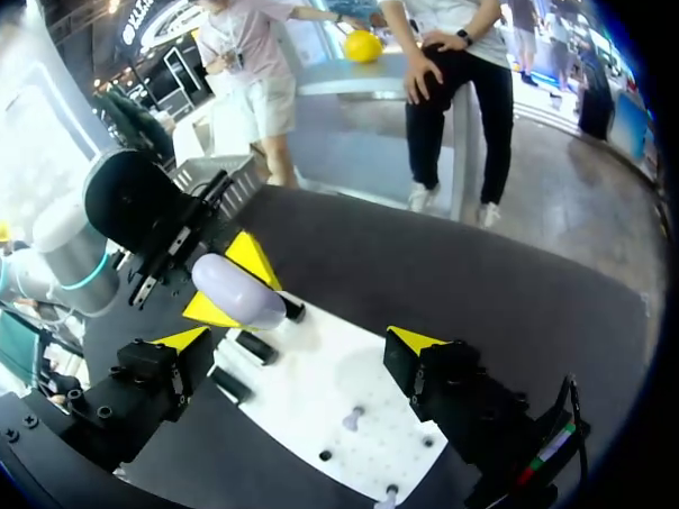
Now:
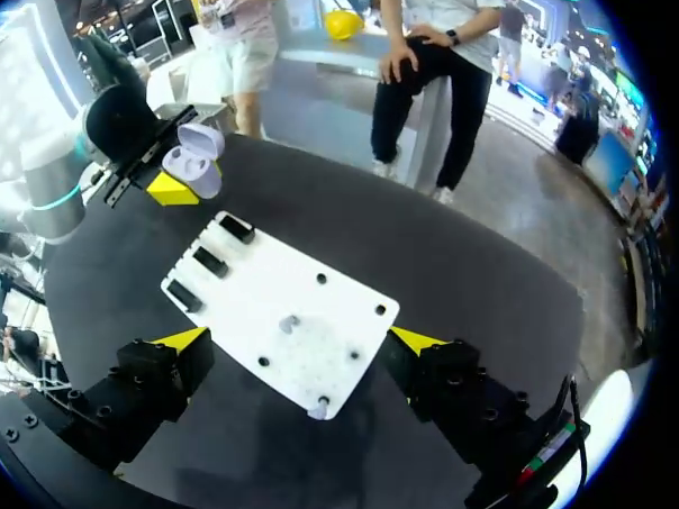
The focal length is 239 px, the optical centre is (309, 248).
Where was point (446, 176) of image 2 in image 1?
[489, 192]
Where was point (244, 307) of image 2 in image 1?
[300, 397]
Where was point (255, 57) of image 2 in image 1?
[275, 97]
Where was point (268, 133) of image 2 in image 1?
[303, 174]
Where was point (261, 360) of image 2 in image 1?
[323, 454]
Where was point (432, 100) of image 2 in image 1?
[462, 111]
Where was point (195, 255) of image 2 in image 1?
[238, 339]
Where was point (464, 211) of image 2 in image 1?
[513, 224]
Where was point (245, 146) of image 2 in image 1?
[280, 201]
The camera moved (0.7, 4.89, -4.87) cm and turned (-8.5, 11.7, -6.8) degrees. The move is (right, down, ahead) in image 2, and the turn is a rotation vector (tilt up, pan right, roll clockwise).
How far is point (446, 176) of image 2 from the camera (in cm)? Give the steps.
Same point in image 1: (489, 192)
Lens distortion: too large to triangulate
Depth by eye ≈ 102.3 cm
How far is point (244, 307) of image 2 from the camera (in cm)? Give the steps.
Same point in image 1: (300, 397)
Lens distortion: too large to triangulate
Depth by eye ≈ 28.3 cm
